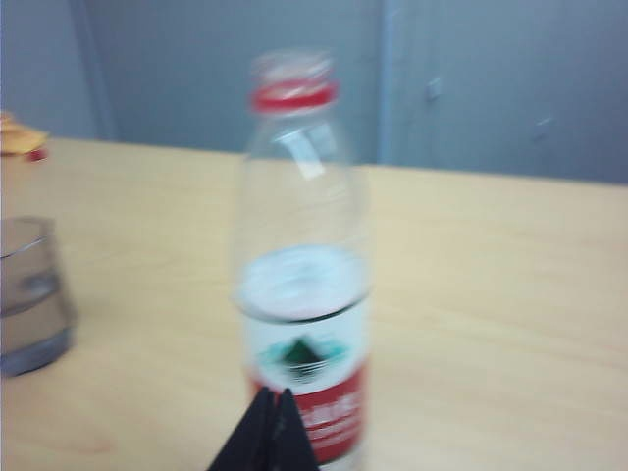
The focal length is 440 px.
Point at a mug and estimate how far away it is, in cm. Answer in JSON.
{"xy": [29, 295], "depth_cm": 32.5}
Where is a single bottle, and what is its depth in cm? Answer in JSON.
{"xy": [302, 266], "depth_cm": 19.1}
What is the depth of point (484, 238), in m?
0.503
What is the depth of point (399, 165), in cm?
193.4
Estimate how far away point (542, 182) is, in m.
0.643
